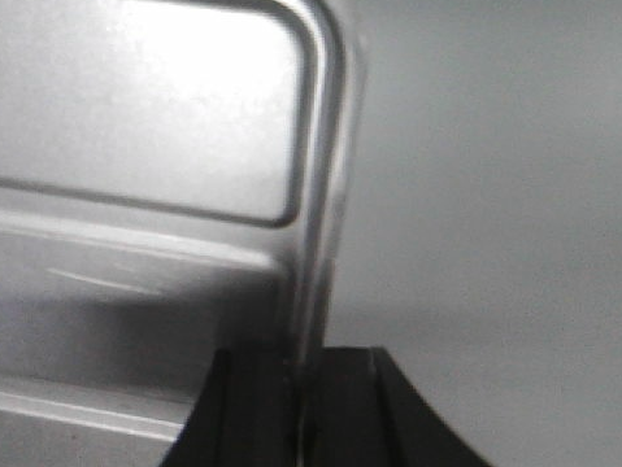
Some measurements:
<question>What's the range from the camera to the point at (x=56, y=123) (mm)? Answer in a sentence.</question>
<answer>Judging by eye, the point at (x=56, y=123) is 112 mm from the camera.</answer>
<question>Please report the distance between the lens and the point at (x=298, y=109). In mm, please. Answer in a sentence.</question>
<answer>From the viewpoint of this photo, the point at (x=298, y=109) is 110 mm away.</answer>
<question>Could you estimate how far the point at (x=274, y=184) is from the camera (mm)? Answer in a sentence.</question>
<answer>The point at (x=274, y=184) is at a depth of 114 mm.</answer>
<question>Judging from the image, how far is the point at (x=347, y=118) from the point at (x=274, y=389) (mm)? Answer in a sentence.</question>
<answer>Going straight from the point at (x=347, y=118) to the point at (x=274, y=389) covers 47 mm.</answer>
